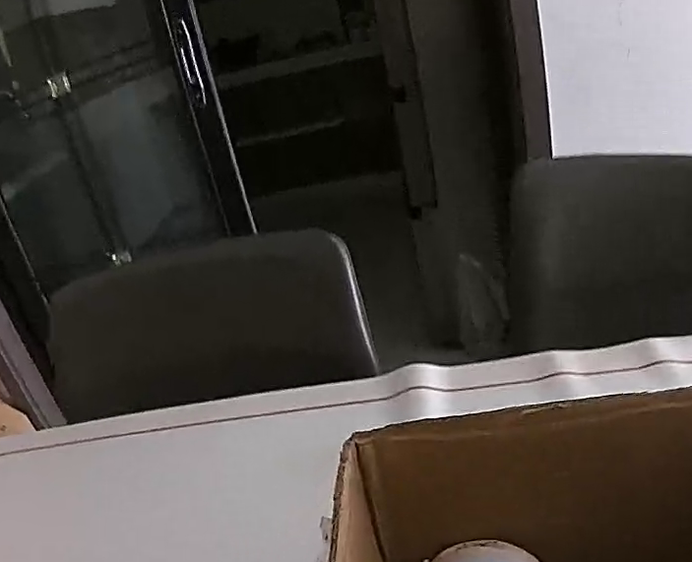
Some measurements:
Prompt: The spot at x=494, y=483 closer than the spot at x=339, y=511?
[A] No [B] Yes
Response: A

Prompt: The spot at x=25, y=145 — depth?
[A] 141.3 cm [B] 64.7 cm
Response: A

Prompt: Is the spot at x=2, y=121 at less than 240 cm from the camera?
[A] No [B] Yes
Response: B

